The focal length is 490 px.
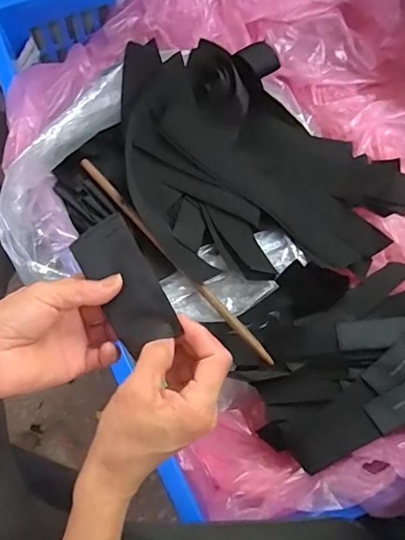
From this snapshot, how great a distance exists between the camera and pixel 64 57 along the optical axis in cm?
80.7

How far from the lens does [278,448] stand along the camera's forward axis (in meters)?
0.647

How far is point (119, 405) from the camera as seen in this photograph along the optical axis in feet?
1.033

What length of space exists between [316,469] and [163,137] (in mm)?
447

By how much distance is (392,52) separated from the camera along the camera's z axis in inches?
27.69

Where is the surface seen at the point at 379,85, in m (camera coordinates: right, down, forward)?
(0.254, -0.269, 0.717)

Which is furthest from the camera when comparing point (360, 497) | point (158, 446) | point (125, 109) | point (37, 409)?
point (37, 409)

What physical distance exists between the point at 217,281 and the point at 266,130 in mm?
214

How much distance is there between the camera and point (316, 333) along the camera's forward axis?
2.046 feet

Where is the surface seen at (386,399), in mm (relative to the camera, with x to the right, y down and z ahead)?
(209, 147, 575)

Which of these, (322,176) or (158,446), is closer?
(158,446)

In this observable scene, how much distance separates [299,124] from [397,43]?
19.3 cm

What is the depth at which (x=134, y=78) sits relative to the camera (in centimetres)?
60.4

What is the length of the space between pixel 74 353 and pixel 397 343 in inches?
15.52

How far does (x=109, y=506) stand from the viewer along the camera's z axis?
31.1 cm

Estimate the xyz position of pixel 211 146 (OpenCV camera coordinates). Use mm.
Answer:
(10, -166, 648)

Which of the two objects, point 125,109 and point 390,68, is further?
point 390,68

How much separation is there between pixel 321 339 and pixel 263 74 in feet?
1.149

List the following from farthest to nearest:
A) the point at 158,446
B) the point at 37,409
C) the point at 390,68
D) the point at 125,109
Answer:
1. the point at 37,409
2. the point at 390,68
3. the point at 125,109
4. the point at 158,446

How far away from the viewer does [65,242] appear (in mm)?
594

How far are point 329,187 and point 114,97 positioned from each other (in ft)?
0.992

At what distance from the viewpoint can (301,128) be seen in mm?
663

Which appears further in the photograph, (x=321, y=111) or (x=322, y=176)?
(x=321, y=111)
